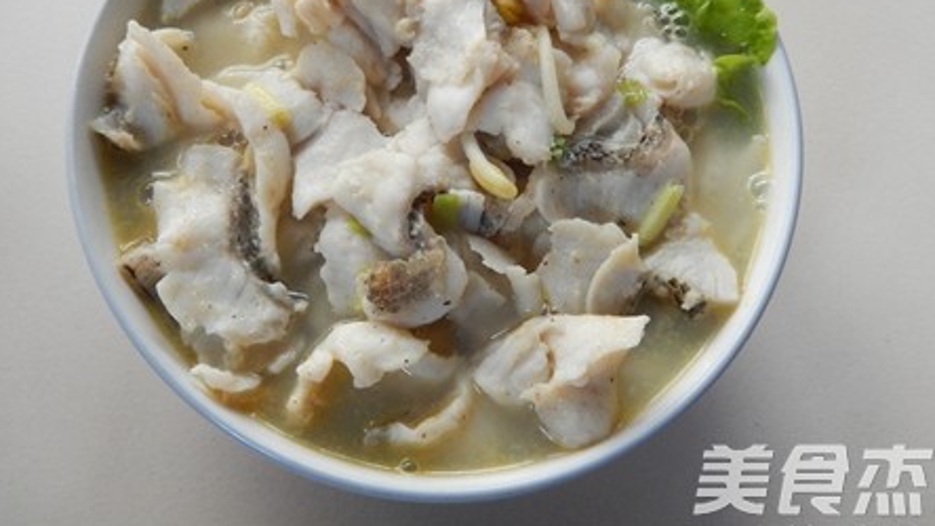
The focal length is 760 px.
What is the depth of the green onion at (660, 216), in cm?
22.2
